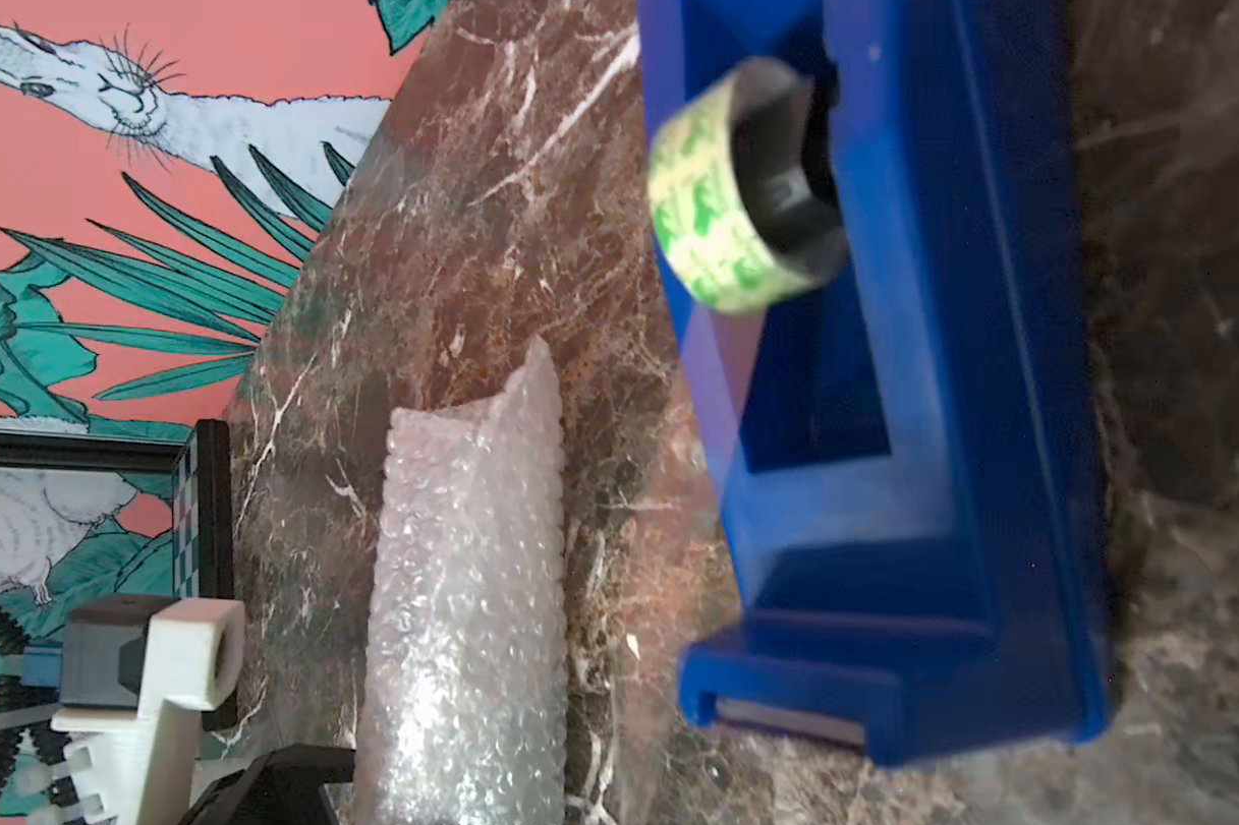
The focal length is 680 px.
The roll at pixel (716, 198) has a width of 2.6 centimeters.
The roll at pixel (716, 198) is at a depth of 10.9 centimeters.
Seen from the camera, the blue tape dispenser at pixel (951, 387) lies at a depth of 10.3 centimeters.
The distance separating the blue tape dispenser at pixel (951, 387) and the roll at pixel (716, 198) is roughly 4.5 centimeters.
